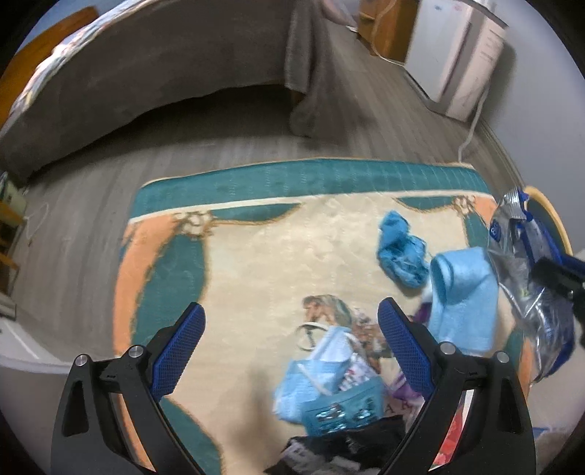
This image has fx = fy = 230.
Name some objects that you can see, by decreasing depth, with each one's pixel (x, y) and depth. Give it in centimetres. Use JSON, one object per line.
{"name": "light blue folded cloth", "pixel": [401, 254], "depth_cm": 18.7}
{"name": "blue face mask", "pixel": [304, 381], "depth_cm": 14.2}

